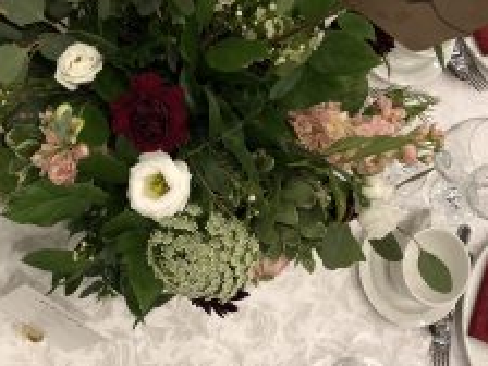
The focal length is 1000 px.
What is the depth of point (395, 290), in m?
1.720
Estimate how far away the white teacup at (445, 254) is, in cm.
171.3
